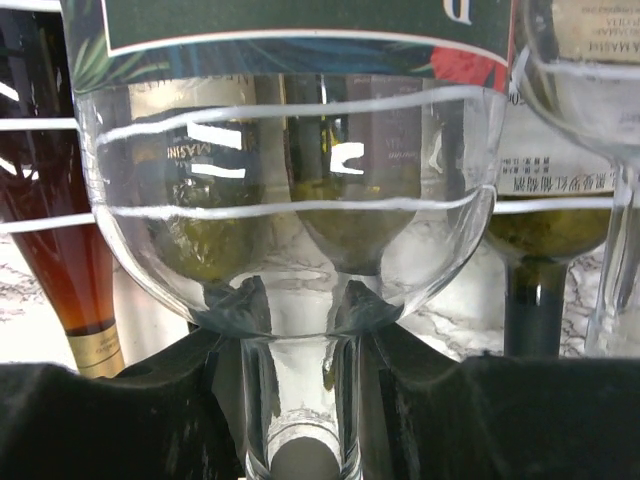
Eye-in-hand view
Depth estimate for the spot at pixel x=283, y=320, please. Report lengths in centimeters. 8.3 cm
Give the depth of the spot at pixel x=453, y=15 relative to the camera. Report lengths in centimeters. 6.4 cm
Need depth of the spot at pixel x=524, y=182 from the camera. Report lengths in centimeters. 16.6 cm
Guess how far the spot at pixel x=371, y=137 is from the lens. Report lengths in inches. 2.7 in
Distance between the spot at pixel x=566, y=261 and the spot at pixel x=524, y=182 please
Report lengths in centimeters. 5.3 cm
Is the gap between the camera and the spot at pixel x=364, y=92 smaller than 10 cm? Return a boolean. True
